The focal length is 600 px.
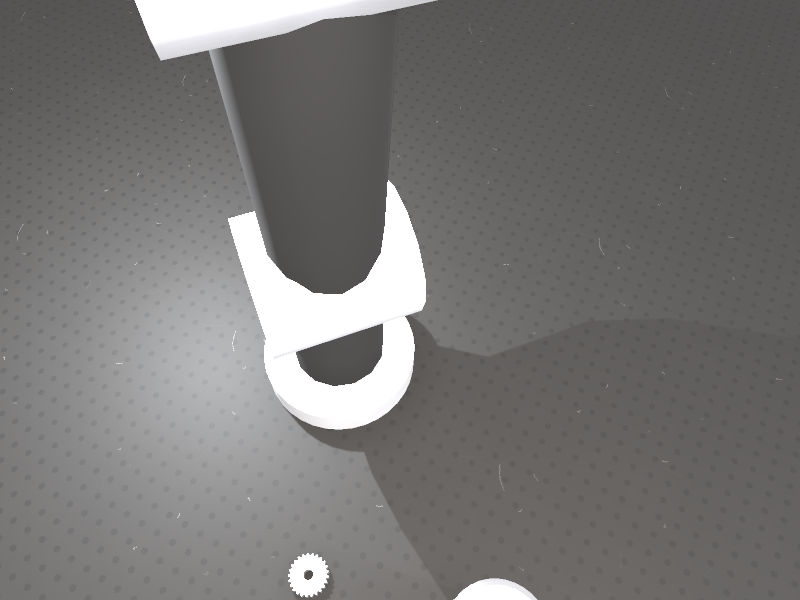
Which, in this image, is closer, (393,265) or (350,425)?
(393,265)

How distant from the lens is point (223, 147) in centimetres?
72.6

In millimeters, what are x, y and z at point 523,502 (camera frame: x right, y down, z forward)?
(105, 172, 515)

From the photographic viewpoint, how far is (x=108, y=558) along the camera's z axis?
48.6 centimetres

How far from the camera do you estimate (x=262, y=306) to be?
385 mm

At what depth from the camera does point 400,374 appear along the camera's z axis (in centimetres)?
53.7

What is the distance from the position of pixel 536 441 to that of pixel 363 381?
0.165 m

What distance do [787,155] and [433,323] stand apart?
0.498m

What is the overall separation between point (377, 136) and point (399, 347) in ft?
0.966

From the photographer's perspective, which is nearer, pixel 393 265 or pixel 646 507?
pixel 393 265

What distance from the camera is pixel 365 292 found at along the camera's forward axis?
402mm

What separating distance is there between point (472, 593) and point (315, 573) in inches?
6.31

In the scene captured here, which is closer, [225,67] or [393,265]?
[225,67]

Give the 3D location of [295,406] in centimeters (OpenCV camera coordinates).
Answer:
(-9.0, 9.2, 52.3)

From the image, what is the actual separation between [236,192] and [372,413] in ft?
1.045

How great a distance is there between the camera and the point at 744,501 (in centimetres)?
51.8

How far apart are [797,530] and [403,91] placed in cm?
63.2

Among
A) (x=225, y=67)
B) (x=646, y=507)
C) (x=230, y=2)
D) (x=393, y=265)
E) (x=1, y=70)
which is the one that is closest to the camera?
(x=230, y=2)

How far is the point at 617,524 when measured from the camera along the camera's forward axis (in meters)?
0.507

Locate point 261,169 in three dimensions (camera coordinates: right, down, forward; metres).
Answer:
(-0.065, -0.061, 0.284)

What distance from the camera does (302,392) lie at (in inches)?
20.72

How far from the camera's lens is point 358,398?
524mm

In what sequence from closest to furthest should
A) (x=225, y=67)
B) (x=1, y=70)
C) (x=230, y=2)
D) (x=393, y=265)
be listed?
(x=230, y=2) → (x=225, y=67) → (x=393, y=265) → (x=1, y=70)
